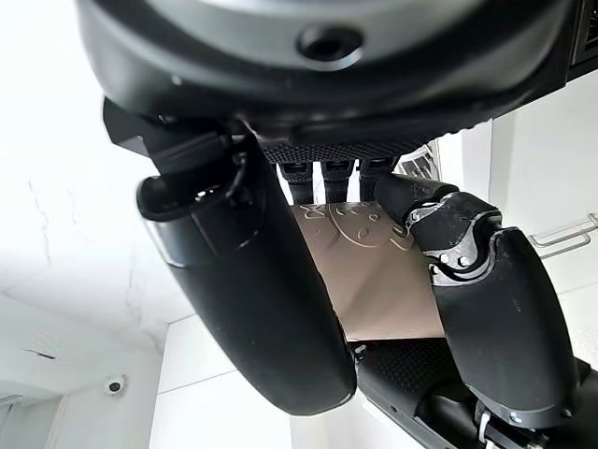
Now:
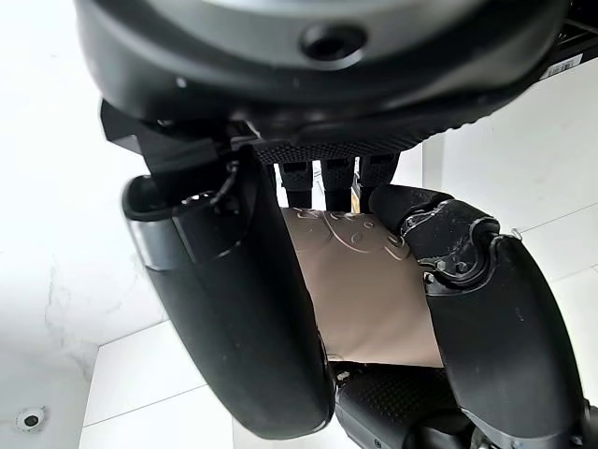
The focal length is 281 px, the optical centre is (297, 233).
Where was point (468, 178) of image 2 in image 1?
[538, 166]
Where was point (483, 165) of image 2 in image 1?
[556, 152]
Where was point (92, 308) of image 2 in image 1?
[163, 290]
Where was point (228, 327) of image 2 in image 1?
moved
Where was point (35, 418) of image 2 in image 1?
[118, 385]
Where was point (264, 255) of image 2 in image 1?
moved
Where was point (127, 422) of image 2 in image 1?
[195, 391]
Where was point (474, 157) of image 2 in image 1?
[545, 145]
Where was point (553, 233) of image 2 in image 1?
out of view
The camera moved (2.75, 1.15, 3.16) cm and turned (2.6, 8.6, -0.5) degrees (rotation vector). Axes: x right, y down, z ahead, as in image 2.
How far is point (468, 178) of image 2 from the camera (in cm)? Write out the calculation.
In image 1: (538, 166)
Lens distortion: small
With the camera's turn undone = (538, 166) rotated by (-2.6, -8.6, 0.5) degrees = (471, 187)
Shift in y = 187 - 178 = 9 px, too small to triangulate
Depth by eye ≈ 48.2 cm
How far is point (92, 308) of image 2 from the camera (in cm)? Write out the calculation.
In image 1: (163, 290)
Lens distortion: small
With the camera's turn undone = (163, 290) rotated by (-2.6, -8.6, 0.5) degrees = (104, 308)
Shift in x = 104 - 92 = 12 px
Pixels from centre = 104 - 297 = -193 px
Depth = (focal length · move right - pixels from centre · move ahead) / shift = (281 · 2.75 - (-193) · 3.16) / 12 = (772.75 - (-609.88)) / 12 = 1382.63 / 12 = 115.2 cm
